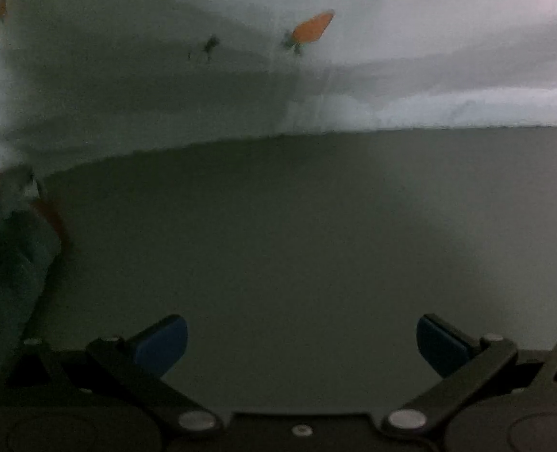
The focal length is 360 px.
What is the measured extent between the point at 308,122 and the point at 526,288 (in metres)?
0.34

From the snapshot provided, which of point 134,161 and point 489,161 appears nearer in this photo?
point 489,161

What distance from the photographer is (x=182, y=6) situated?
0.37 meters

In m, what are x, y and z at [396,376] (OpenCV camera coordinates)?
(0.089, 0.115, 0.247)

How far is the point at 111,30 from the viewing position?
0.39m

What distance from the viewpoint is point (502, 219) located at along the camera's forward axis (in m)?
0.32

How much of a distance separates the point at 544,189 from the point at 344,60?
290mm

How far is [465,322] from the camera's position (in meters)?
0.26

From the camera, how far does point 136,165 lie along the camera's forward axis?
0.51 meters

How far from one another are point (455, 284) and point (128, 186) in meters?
0.42

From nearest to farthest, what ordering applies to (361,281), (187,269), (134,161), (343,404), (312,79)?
(343,404) → (361,281) → (187,269) → (312,79) → (134,161)

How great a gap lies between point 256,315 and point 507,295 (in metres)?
0.23

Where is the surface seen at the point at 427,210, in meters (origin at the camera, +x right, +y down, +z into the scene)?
(0.154, -0.017, 0.352)

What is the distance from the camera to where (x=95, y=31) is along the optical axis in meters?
0.39

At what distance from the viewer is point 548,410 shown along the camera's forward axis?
0.05 meters

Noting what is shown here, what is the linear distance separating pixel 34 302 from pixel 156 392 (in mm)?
380

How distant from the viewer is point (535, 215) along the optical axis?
319 mm

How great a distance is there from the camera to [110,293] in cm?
34.9

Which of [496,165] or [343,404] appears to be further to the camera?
[496,165]

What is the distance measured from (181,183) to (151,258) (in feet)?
0.40

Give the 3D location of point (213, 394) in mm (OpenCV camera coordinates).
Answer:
(-54, 133, 263)

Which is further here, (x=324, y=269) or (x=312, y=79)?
(x=312, y=79)

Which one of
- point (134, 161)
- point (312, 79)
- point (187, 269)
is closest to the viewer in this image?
point (187, 269)
